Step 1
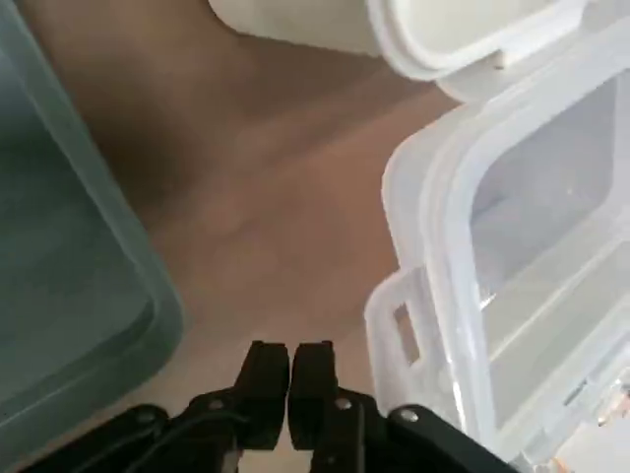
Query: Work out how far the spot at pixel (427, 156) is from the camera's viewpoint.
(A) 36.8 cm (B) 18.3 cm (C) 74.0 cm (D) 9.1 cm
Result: (D) 9.1 cm
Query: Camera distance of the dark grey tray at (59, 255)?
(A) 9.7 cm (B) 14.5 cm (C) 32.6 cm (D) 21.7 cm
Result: (B) 14.5 cm
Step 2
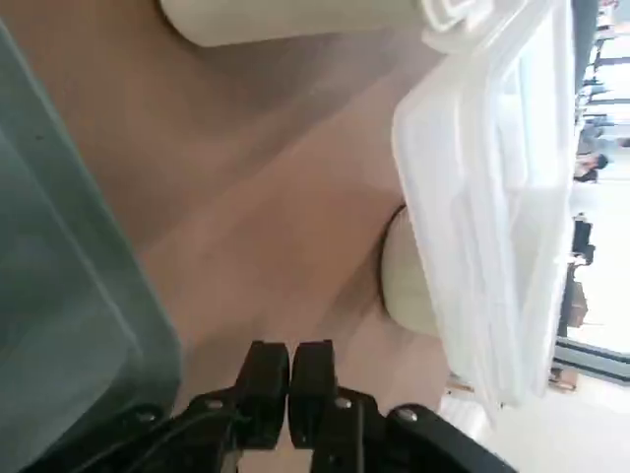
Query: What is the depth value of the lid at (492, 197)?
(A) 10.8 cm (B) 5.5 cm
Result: (A) 10.8 cm
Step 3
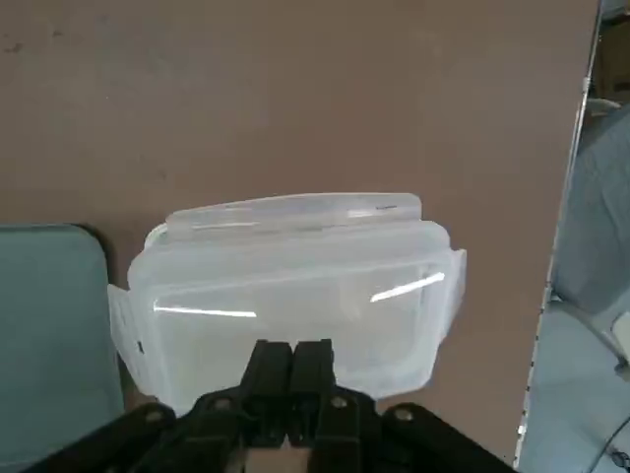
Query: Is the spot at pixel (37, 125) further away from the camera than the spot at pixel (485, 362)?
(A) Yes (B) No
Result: (B) No
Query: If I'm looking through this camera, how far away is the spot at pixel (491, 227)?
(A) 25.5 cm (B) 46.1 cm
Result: (B) 46.1 cm
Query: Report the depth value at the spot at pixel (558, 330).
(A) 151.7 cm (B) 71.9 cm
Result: (A) 151.7 cm
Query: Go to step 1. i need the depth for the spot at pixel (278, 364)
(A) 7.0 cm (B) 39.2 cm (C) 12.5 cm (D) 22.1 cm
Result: (C) 12.5 cm
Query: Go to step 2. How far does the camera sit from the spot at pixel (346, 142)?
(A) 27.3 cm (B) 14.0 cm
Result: (A) 27.3 cm
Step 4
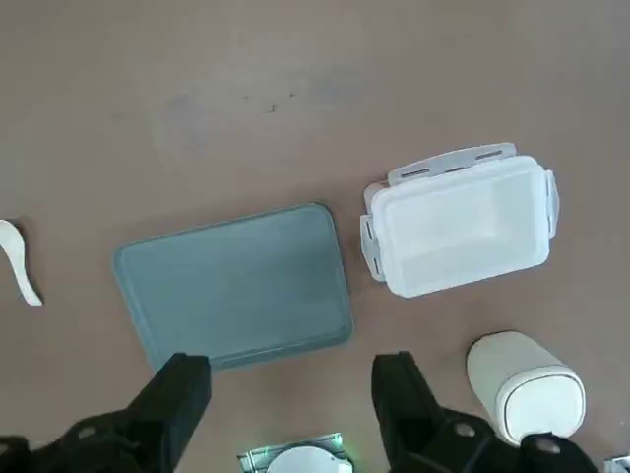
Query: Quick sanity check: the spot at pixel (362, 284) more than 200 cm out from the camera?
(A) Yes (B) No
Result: (B) No
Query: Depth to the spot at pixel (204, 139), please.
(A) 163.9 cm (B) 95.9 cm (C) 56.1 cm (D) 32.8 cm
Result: (C) 56.1 cm
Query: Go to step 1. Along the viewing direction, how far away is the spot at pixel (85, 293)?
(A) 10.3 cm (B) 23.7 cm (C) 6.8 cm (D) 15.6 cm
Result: (D) 15.6 cm
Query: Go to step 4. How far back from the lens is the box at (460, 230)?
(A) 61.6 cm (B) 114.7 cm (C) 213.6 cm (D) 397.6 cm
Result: (A) 61.6 cm
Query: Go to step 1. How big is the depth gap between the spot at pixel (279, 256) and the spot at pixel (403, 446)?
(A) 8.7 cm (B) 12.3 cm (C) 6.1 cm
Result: (B) 12.3 cm
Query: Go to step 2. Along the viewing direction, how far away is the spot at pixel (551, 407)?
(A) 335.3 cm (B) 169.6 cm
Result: (A) 335.3 cm
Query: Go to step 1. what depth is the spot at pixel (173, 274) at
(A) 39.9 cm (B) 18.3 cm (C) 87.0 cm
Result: (B) 18.3 cm
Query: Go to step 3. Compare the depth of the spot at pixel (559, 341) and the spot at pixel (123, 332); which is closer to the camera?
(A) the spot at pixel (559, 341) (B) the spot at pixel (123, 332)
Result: (B) the spot at pixel (123, 332)
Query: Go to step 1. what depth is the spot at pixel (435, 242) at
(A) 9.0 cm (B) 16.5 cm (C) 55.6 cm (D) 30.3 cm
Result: (A) 9.0 cm
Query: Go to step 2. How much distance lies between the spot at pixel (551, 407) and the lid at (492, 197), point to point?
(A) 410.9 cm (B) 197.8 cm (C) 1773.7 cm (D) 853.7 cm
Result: (A) 410.9 cm
